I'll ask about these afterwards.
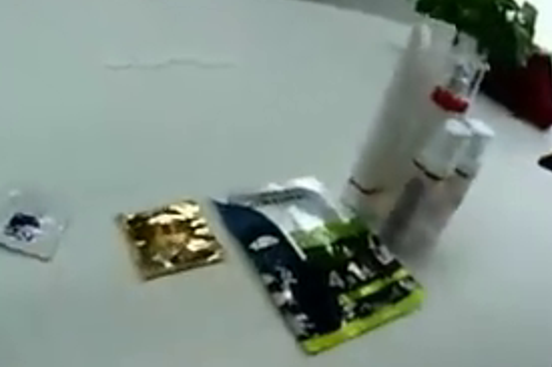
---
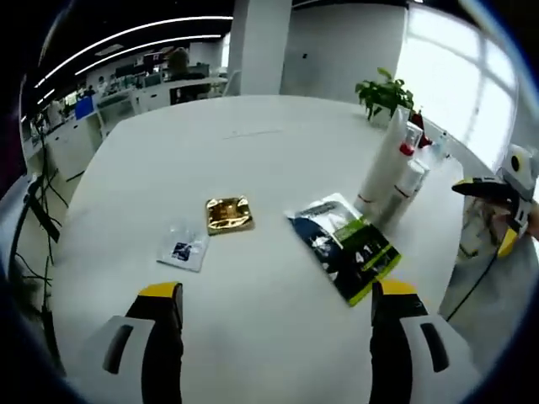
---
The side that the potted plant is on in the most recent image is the right.
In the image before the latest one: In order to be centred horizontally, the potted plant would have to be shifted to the left.
